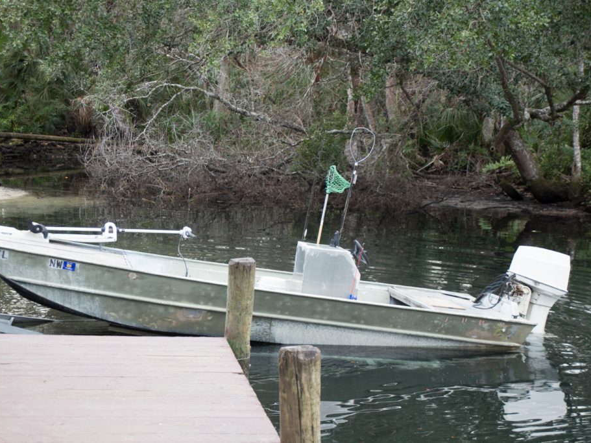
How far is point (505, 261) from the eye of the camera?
46.1ft

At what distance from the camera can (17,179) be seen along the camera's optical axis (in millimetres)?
25067

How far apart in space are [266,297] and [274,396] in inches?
58.3

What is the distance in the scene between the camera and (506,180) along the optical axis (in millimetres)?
24379

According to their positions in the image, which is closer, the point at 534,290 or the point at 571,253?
the point at 534,290

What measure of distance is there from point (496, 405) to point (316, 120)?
1509cm

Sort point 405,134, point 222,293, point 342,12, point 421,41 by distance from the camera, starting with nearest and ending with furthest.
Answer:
point 222,293
point 421,41
point 342,12
point 405,134

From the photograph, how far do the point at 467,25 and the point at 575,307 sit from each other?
5068mm

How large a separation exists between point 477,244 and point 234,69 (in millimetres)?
12221

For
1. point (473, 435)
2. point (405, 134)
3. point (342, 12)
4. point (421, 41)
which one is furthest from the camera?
point (405, 134)

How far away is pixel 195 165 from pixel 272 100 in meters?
3.57

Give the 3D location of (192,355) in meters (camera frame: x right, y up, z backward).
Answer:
(-0.79, -1.03, -5.62)

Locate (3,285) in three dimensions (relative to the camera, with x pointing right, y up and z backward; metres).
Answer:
(-4.11, -0.90, -10.32)

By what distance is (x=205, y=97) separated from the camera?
2642 cm

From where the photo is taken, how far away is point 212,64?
15253mm

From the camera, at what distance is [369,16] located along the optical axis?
15.6 m

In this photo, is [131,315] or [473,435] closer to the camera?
[473,435]

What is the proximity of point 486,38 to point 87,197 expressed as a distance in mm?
12483

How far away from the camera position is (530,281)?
28.7ft

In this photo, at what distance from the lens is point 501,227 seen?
18801 mm

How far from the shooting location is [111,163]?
70.8ft

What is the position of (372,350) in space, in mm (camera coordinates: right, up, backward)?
(898, -1503, -8611)
